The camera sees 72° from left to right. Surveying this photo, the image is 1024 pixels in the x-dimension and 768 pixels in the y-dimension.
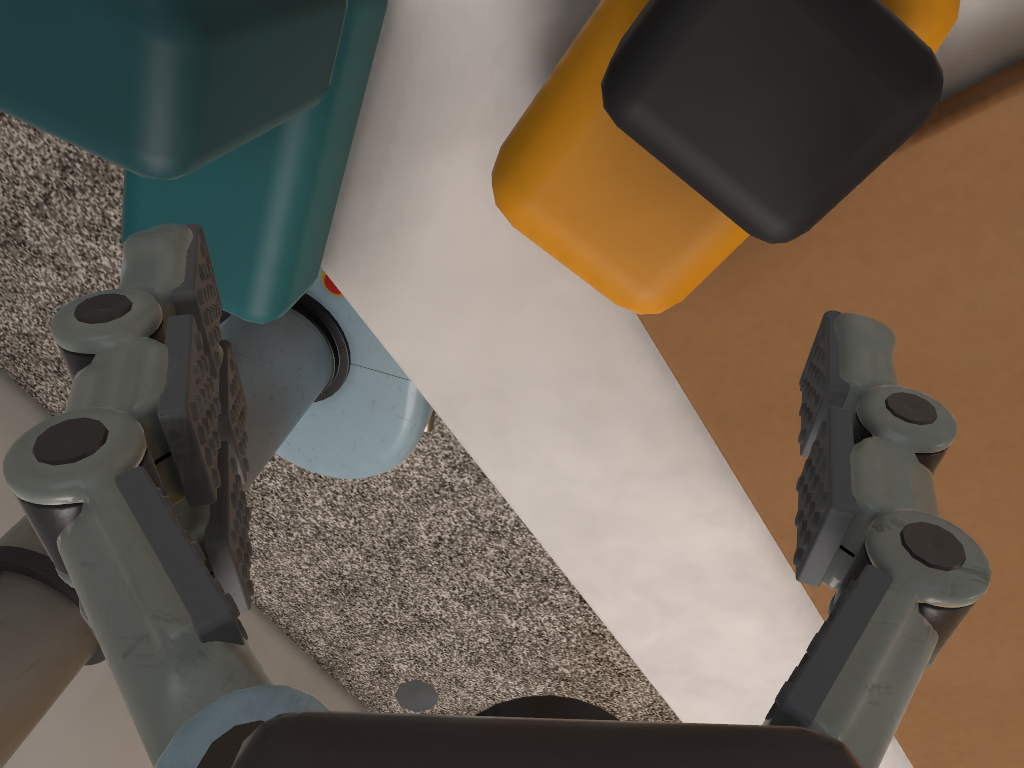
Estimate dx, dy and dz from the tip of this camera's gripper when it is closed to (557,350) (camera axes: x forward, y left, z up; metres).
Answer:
(0.219, -0.022, 0.007)

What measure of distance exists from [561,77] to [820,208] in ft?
0.289

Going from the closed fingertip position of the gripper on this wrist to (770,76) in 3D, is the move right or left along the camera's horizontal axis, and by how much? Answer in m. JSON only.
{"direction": "right", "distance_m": 0.050}

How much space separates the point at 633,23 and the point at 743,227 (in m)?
0.056

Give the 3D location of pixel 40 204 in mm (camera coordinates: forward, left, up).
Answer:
(1292, 860, 327)

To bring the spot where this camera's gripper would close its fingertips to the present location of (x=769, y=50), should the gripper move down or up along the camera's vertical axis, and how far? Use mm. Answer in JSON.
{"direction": "up", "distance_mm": 55}

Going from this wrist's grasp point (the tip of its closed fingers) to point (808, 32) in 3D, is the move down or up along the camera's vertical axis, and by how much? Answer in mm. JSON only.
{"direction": "up", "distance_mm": 57}

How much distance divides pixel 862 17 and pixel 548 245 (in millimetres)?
113

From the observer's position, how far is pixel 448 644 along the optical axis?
1.784 m

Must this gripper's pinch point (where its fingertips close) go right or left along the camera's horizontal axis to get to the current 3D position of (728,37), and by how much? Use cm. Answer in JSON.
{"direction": "right", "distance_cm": 4.1}

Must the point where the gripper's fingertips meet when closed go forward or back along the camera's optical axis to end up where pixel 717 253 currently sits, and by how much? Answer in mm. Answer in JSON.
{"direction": "forward", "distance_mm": 75}

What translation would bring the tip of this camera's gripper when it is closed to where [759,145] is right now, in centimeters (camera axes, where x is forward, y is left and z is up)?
(0.4, -5.0, 4.0)

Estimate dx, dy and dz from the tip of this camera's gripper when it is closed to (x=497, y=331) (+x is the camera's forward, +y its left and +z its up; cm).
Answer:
(22.0, 0.9, 1.7)

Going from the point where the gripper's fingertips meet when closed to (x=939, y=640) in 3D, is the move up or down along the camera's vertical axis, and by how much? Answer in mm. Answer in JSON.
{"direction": "down", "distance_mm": 44}

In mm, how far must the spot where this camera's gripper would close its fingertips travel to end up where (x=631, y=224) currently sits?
87

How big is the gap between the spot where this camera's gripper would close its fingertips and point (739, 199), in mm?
59

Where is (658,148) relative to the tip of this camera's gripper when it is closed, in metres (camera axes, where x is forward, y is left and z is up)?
(0.011, -0.030, 0.042)

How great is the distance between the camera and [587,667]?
1.718 m

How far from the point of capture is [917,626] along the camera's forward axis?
0.289ft

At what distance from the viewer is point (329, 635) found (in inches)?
73.66
